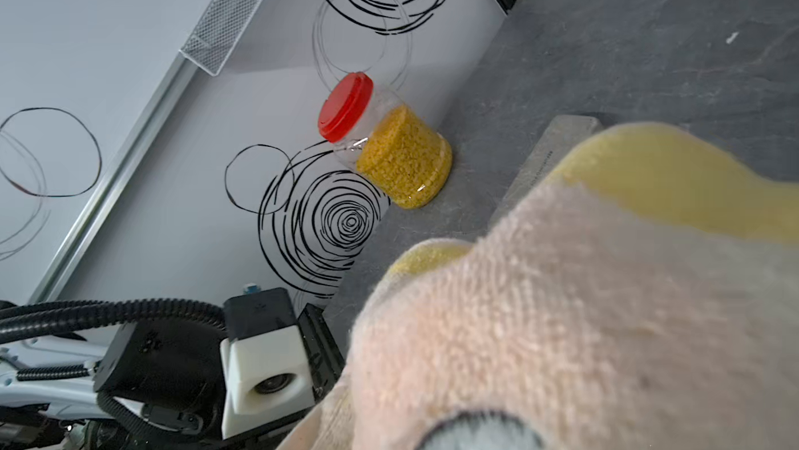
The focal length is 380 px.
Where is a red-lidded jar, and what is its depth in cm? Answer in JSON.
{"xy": [387, 145], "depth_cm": 57.9}
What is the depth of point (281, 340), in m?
0.179
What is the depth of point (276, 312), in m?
0.188
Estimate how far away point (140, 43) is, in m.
0.556
